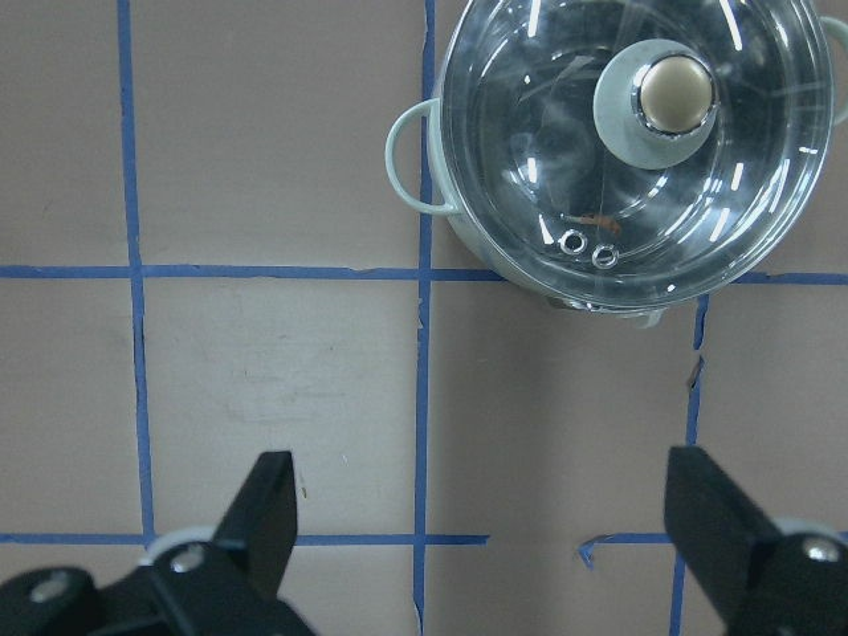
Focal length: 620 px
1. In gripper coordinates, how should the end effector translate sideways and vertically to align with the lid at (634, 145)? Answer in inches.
right by 3.7 in / up by 3.6 in
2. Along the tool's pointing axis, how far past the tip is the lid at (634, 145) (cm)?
20.5 cm
